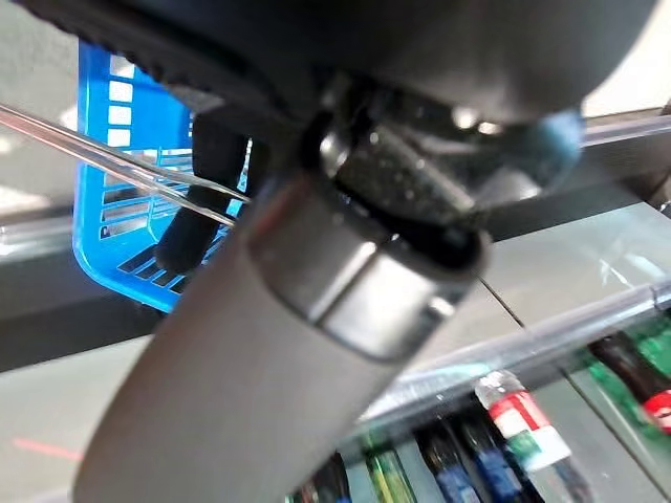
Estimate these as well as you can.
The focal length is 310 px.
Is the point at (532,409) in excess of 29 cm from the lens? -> yep
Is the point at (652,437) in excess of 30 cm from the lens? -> yep
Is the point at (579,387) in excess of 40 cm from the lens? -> yep
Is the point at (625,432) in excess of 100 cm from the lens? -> nope
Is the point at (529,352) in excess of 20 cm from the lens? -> yep
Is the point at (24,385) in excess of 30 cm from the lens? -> yep
